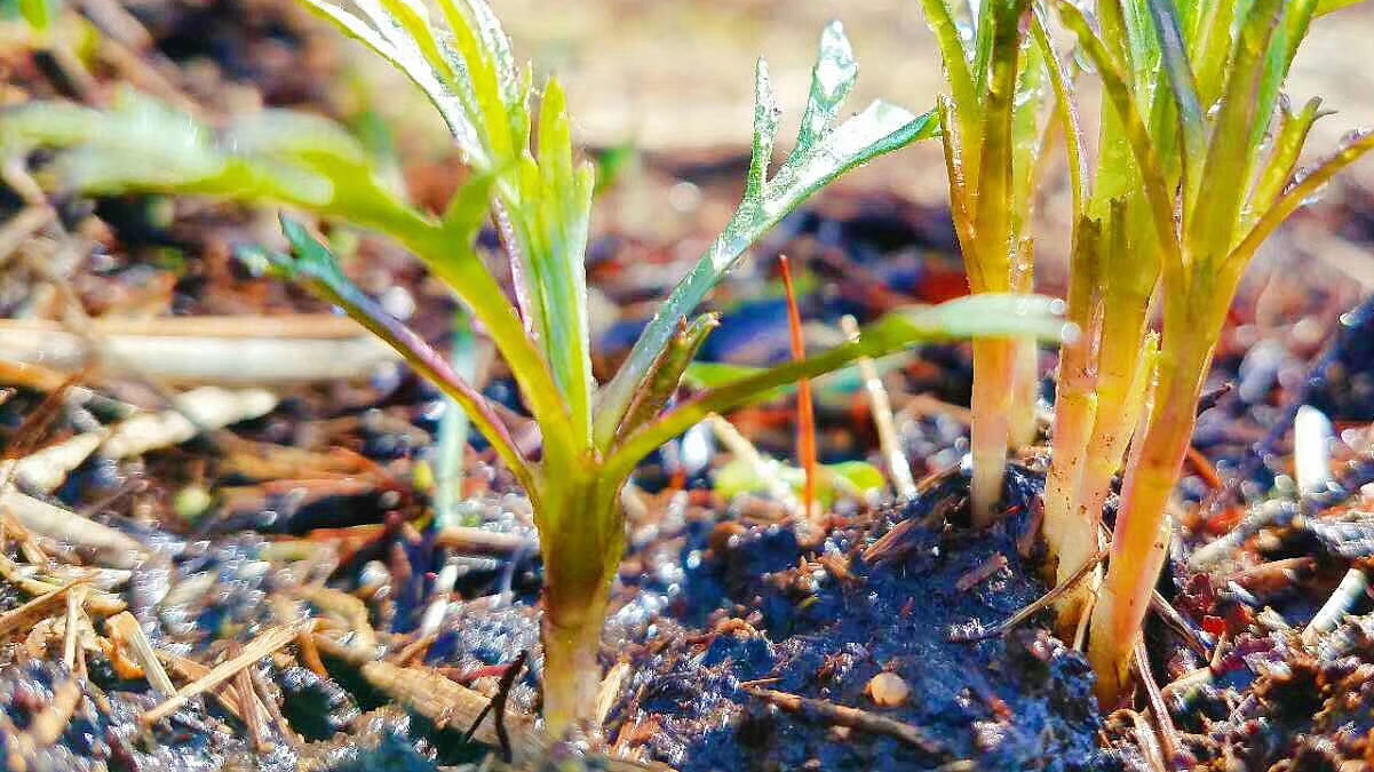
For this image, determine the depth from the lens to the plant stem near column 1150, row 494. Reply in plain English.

145 mm, roughly.

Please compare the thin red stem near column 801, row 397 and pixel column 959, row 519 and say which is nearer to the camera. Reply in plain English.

Pretty sure it's pixel column 959, row 519.

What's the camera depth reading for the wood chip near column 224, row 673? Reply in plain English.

The depth is 158 mm.

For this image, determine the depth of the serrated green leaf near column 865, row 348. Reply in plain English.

132 mm.

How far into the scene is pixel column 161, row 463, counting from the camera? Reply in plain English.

I'd estimate 210 mm.

